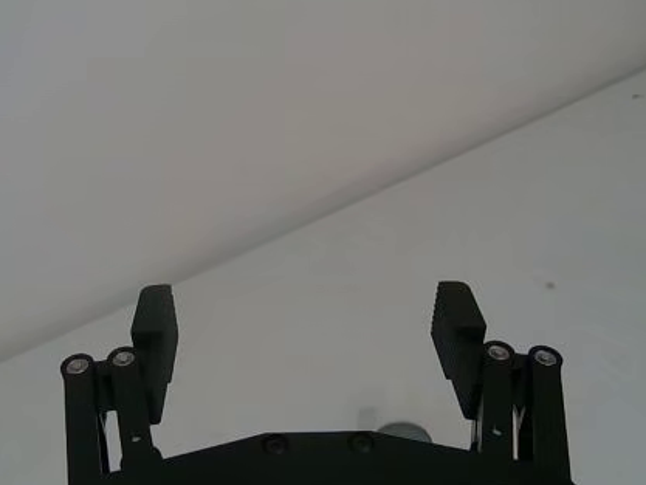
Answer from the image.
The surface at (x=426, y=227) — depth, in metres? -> 0.396 m
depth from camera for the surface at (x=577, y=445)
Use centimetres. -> 25.4 cm
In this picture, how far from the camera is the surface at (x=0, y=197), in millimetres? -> 324 mm
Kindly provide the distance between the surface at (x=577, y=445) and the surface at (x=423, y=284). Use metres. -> 0.120 m
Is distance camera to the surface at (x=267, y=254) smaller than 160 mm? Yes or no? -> no
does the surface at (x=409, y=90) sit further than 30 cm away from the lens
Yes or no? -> yes
